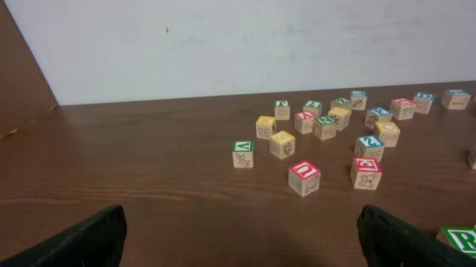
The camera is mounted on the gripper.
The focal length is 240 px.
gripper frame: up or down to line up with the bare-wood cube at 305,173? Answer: Down
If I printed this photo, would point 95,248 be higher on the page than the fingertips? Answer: Nope
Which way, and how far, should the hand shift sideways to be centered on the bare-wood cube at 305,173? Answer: Right 8.3 cm
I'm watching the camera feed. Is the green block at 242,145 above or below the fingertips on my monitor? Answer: Above
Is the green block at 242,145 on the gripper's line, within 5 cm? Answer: Nope
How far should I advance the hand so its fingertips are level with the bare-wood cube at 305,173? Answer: 18.4 cm
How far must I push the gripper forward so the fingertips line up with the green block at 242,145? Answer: 25.4 cm
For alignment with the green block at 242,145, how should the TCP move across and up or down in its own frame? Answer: Right 0.3 cm, then down 10.7 cm
